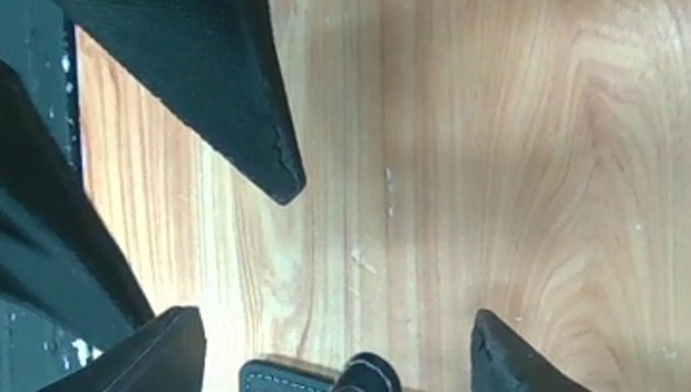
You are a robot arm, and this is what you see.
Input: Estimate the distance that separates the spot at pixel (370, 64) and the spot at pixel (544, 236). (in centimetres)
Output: 6.4 cm.
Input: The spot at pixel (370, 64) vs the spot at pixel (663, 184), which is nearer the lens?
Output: The spot at pixel (663, 184).
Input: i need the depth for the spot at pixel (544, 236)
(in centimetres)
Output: 19.2 cm.
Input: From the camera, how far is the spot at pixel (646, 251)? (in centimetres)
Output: 18.0 cm.
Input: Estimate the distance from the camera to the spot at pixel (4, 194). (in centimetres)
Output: 13.2 cm.
